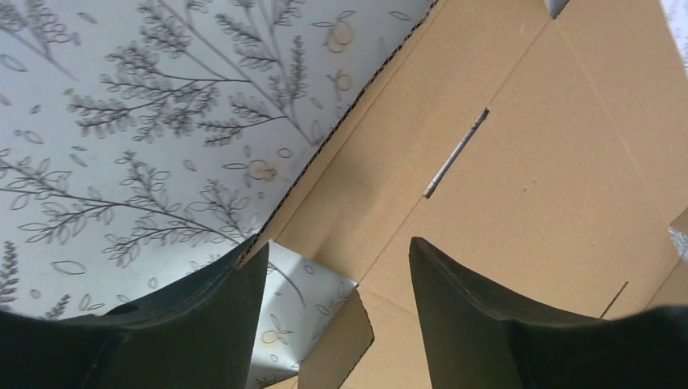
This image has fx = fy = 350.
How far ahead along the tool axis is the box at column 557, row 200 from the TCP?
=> Close to 7 cm.
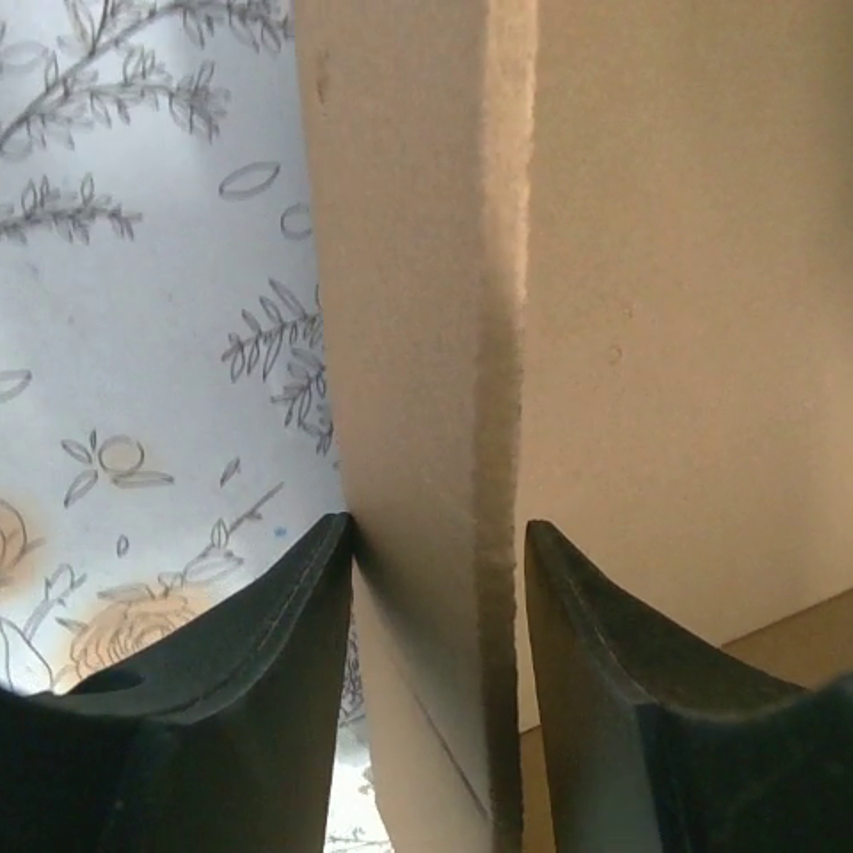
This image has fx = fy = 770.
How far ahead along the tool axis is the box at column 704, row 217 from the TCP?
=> Close to 6 cm.
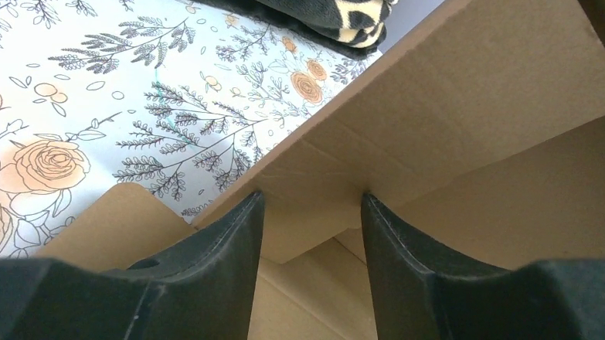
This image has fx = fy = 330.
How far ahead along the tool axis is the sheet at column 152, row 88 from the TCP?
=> Close to 8 cm.
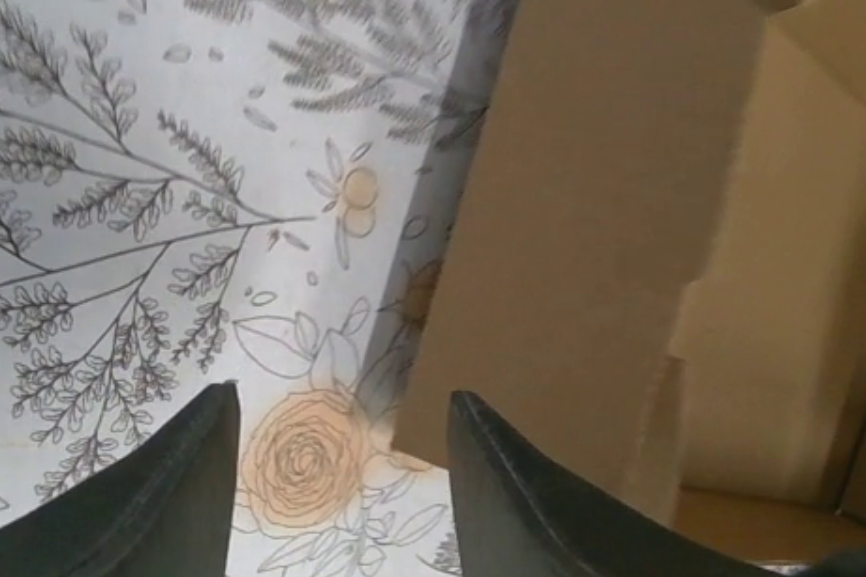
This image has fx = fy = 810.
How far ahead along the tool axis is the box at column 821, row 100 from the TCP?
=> Close to 19 cm.
